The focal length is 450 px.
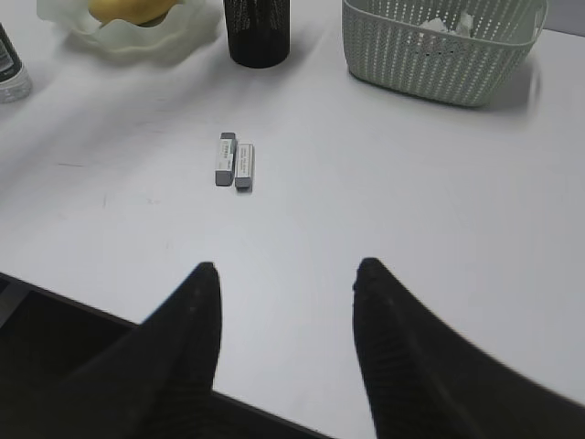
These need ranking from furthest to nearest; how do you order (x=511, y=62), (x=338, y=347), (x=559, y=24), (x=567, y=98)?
(x=559, y=24)
(x=567, y=98)
(x=511, y=62)
(x=338, y=347)

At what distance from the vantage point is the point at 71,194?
0.42 meters

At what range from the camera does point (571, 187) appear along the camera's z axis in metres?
0.44

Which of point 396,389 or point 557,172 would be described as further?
point 557,172

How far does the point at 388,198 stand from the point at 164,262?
0.21m

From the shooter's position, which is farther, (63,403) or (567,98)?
(567,98)

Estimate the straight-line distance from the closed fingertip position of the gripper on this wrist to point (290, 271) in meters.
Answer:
0.26

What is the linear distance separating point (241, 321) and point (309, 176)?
6.25 inches

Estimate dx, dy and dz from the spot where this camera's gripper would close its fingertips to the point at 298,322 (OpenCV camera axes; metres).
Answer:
(0.004, 0.068, 0.230)

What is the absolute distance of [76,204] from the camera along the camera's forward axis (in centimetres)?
41.5

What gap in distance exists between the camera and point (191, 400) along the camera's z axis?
9.0 cm

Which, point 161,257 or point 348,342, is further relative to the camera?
point 161,257

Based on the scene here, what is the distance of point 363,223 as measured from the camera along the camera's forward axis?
0.41 metres

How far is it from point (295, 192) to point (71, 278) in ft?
0.67

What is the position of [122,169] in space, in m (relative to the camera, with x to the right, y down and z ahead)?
(-0.168, -0.032, 0.440)

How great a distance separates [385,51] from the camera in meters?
0.48

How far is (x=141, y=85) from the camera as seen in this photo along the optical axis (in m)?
0.51

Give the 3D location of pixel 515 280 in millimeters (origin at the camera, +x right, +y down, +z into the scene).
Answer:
(184, 64, 376)

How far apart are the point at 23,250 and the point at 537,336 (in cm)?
42.4

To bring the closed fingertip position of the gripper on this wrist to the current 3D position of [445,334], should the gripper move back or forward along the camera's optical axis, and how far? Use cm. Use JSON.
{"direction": "back", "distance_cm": 3.8}

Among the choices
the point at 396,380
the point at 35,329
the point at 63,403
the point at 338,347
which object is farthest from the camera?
the point at 35,329

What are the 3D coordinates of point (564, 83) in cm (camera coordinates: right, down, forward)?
(31.8, -14.0, 53.4)

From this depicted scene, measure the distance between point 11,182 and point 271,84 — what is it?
28.4 centimetres

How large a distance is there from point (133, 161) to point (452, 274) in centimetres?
31.6

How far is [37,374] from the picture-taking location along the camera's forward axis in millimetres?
1006

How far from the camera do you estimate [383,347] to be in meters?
0.09

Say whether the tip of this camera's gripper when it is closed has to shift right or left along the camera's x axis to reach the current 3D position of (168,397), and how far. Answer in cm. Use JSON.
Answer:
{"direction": "left", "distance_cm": 1.9}
